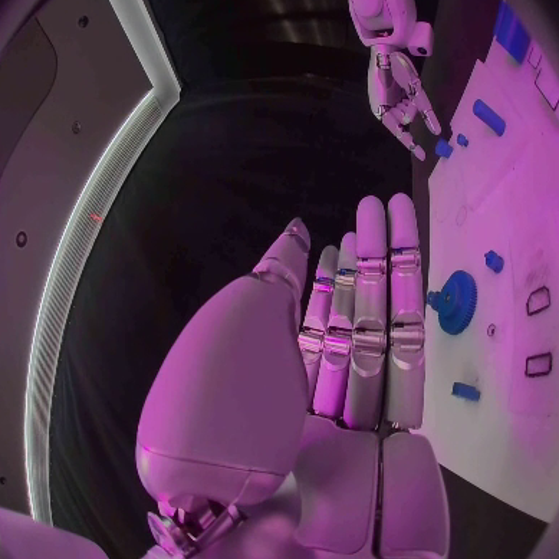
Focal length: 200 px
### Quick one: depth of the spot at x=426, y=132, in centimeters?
Close to 35.7 centimeters.

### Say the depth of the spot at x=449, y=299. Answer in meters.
About 0.179 meters from the camera.

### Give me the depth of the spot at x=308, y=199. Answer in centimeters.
About 63.5 centimeters from the camera.

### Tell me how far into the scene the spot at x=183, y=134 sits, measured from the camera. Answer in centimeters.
Roughly 91.2 centimeters.

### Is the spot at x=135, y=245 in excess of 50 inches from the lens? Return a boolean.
false

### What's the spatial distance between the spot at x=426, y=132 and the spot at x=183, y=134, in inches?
43.6 inches

